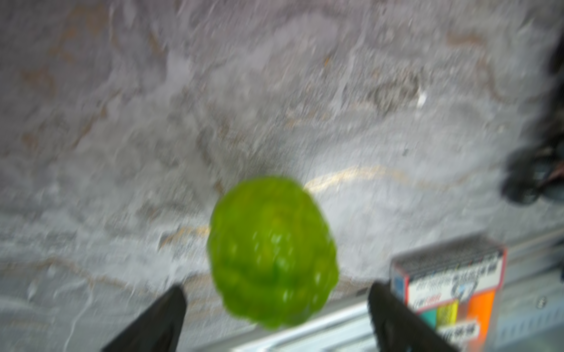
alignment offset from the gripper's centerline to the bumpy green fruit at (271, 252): Left: 1 mm, up: 27 mm
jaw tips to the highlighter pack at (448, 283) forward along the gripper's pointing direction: 50 mm
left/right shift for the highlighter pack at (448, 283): Right: 147 mm
